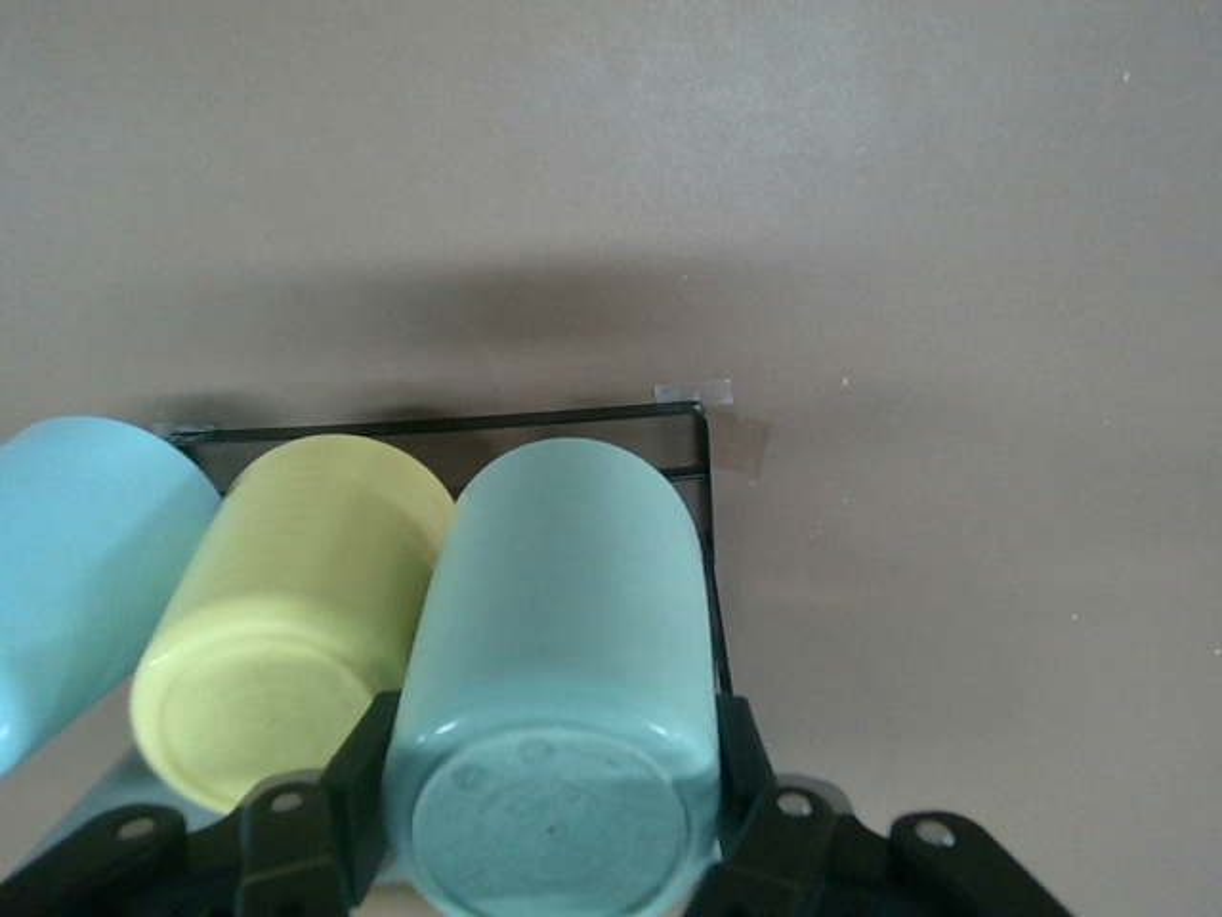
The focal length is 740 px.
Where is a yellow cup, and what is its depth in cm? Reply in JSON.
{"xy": [287, 612], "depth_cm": 15.1}
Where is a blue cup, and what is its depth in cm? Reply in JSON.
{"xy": [77, 554], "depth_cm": 17.1}
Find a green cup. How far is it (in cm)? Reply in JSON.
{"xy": [554, 631], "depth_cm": 12.8}
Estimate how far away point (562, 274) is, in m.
0.274
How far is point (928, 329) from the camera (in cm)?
27.8
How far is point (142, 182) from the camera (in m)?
0.266
